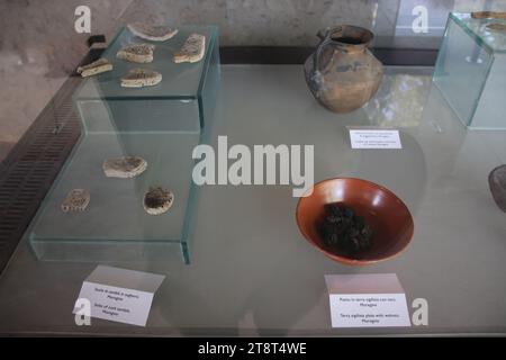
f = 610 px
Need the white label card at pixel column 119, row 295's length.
0.11m
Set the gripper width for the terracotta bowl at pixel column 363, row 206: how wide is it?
0.17m
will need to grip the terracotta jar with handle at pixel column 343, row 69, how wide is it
0.15m
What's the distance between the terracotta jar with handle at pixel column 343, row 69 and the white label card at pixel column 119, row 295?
0.53m
